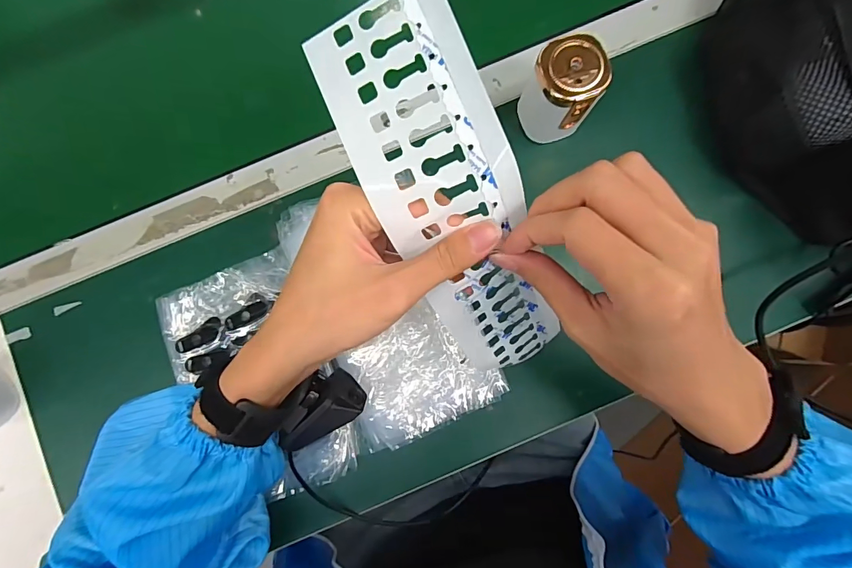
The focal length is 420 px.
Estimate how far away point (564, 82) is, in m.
0.34
